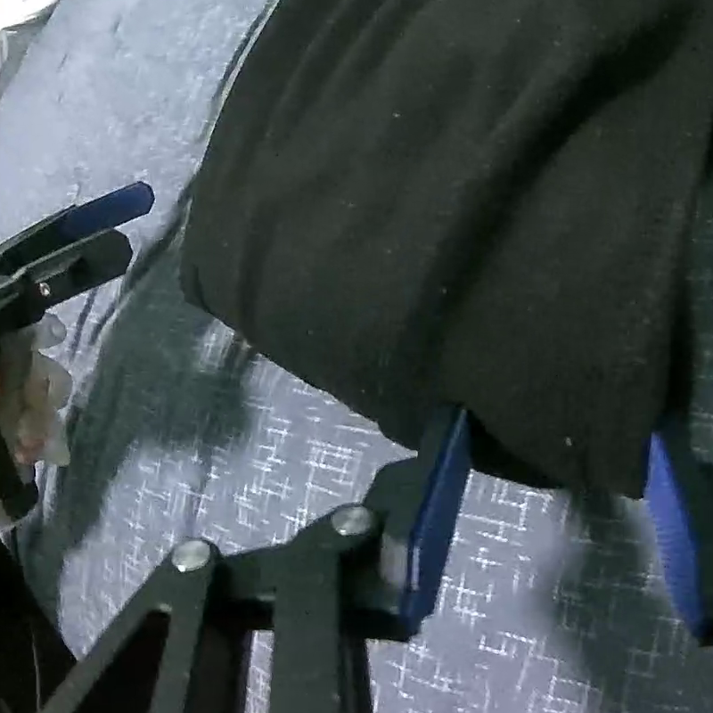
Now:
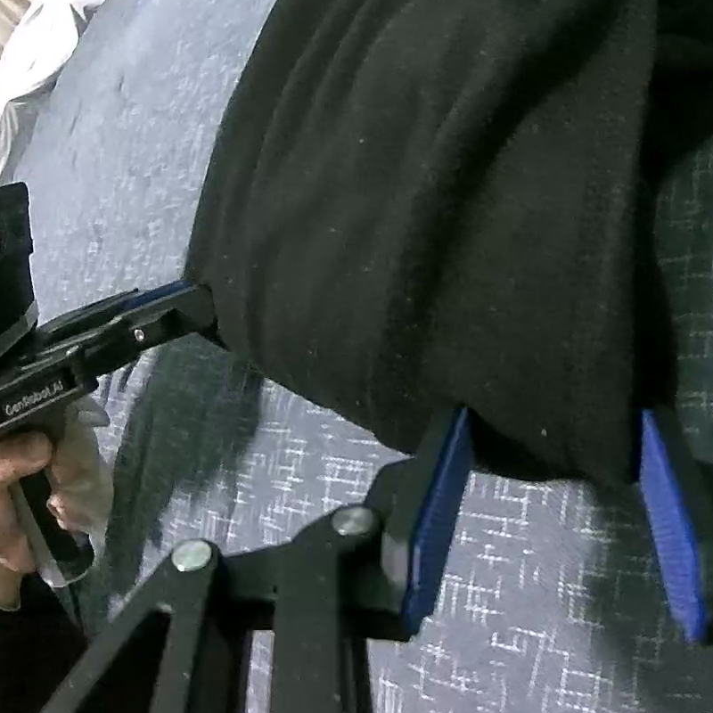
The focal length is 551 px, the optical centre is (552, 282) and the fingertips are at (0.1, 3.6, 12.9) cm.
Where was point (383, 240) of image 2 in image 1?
[414, 223]
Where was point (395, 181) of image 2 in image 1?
[427, 162]
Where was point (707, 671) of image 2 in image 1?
[697, 685]
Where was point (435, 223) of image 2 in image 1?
[481, 213]
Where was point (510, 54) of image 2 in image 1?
[586, 50]
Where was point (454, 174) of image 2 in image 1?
[513, 164]
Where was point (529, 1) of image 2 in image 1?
out of view
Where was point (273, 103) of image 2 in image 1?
[291, 65]
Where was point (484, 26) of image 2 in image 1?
[556, 16]
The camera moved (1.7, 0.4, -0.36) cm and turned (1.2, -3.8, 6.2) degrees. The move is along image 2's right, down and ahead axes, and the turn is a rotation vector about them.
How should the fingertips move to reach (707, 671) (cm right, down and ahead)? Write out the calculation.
Match in image 1: (697, 685)
Lens distortion: too large to triangulate
Depth by eye ≈ 10.9 cm
Right of the camera ≈ 3.9 cm
Down from the camera ≈ 9.8 cm
Offset = (right, down, depth) − fingertips = (3.9, 9.8, 10.9) − (0.1, 3.6, 12.9) = (3.8, 6.2, -2.0) cm
Between the fingers? no
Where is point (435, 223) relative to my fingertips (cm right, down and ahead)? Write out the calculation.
Match in image 1: (481, 213)
Lens distortion: small
With the camera's turn undone = (481, 213) rotated by (-1.2, 3.8, -6.2) degrees = (512, 231)
Parallax in x = 512 − 435 = 77 px
Pixels from centre = 512 − 552 = -40 px
Depth = (focal length × move right − pixels from centre × move ahead) ÷ parallax = (551 × 1.7 − (-40) × (-0.36)) ÷ 77 = (936.7 − 14.4) ÷ 77 = 922.3 ÷ 77 = 12.0 cm
Right of the camera = (x − centre x) × depth ÷ focal length = (435 − 552) × 12.0 ÷ 551 = -2.5 cm
Down from the camera = (y − centre y) × depth ÷ focal length = (223 − 282) × 12.0 ÷ 551 = -1.3 cm
Offset = (right, down, depth) − fingertips = (-2.5, -1.3, 12.0) − (0.1, 3.6, 12.9) = (-2.6, -4.9, -0.9) cm
Between the fingers? no
